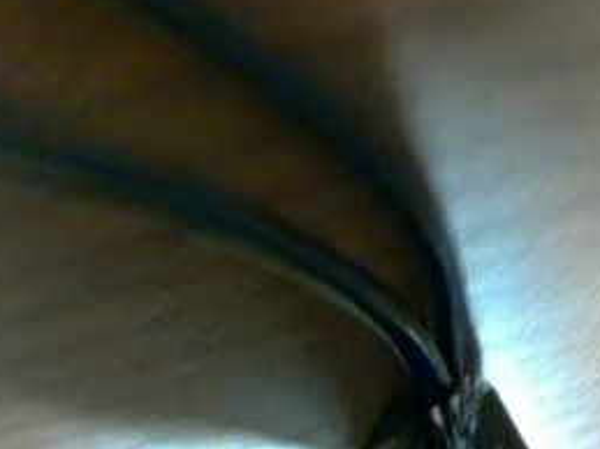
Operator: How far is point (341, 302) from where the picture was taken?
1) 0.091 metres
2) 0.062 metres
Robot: 1)
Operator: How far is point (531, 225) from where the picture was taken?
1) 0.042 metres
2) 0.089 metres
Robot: 2)
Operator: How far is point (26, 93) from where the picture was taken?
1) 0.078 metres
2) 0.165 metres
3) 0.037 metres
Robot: 1)
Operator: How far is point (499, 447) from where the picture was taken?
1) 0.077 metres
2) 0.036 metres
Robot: 1)
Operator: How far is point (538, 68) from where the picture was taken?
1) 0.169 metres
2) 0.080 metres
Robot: 2)
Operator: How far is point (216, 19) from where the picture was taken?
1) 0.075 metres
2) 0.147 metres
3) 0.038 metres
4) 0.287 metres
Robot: 1)
